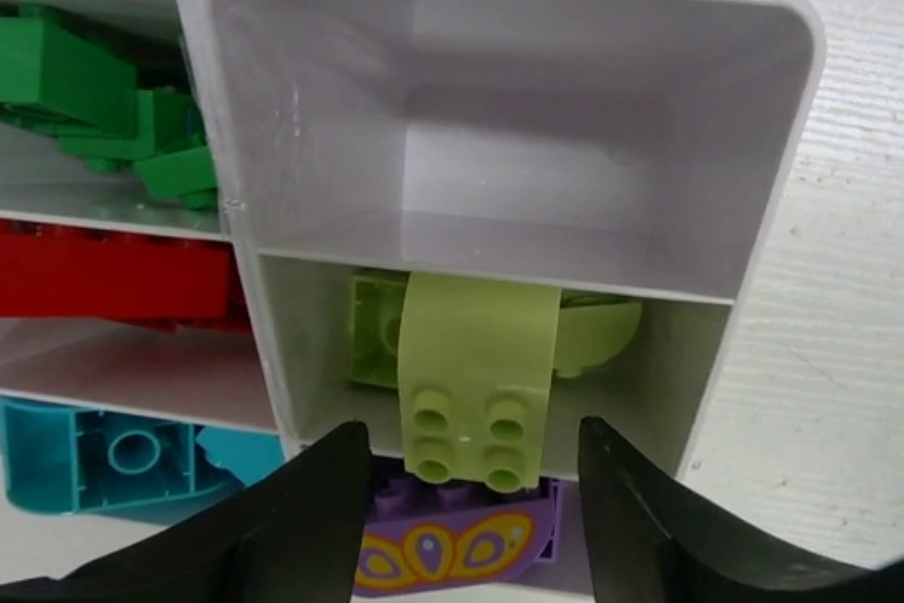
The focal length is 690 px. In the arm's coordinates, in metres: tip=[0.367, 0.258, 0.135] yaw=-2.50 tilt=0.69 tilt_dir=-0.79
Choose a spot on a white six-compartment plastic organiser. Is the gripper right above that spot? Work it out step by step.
White six-compartment plastic organiser: at (538, 131)
Where the gripper would land: (473, 433)
Offset right in the image ~ 0.008 m
Offset up in the image ~ 0.074 m
Image right, in the arm's axes = (cos(yaw), sin(yaw)) = (cos(-2.50), sin(-2.50)) = (-0.801, -0.598)
Image up, in the arm's axes = (-sin(yaw), cos(yaw)) = (0.598, -0.801)
Move = offset right * image right + offset up * image up = 0.008 * (-0.801, -0.598) + 0.074 * (0.598, -0.801) = (0.038, -0.064) m
New position = tip + move = (0.367, 0.258) + (0.038, -0.064) = (0.405, 0.194) m
Length of the move = sqrt(0.038**2 + (-0.064)**2) = 0.074 m
Lined up (within 0.02 m)? 0.074 >= 0.02, so no
